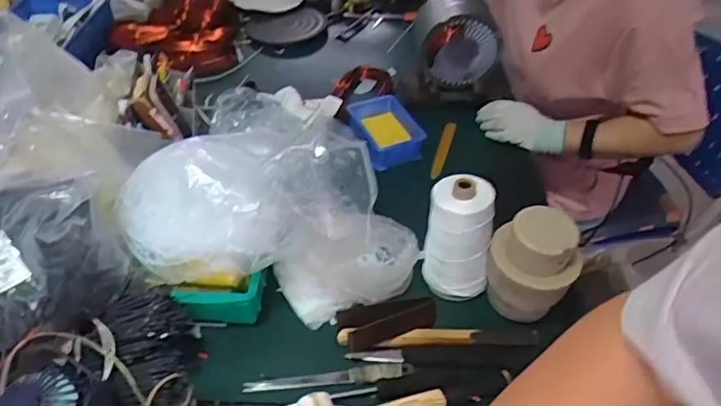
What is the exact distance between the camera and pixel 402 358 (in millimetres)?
718

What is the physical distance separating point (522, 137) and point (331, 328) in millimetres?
543

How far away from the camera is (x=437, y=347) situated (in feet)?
2.361

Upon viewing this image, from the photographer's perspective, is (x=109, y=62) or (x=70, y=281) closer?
(x=70, y=281)

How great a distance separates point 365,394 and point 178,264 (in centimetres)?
28.5

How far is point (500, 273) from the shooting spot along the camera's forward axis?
701 mm

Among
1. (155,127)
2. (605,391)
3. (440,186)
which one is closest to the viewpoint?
(605,391)

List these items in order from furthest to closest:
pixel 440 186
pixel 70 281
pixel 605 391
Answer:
pixel 440 186
pixel 70 281
pixel 605 391

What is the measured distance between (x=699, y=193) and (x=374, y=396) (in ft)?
3.430

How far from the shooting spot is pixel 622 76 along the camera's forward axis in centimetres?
99.8

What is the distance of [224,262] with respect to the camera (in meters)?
0.681

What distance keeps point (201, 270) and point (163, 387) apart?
169 millimetres

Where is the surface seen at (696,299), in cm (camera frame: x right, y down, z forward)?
(21.3, 6.2, 34.7)

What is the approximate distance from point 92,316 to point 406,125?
25.46 inches

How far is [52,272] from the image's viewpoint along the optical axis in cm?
58.1

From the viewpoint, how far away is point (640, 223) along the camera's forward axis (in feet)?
4.355

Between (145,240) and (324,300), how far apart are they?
9.78 inches

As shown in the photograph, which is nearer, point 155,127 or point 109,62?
point 155,127

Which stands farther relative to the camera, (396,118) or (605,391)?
(396,118)

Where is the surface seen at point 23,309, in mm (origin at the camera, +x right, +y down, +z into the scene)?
(-336, 106, 545)

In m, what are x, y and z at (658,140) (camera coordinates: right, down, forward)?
(0.526, -0.111, 0.967)

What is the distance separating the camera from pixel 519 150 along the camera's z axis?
1065 mm

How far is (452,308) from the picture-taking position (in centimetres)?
76.6
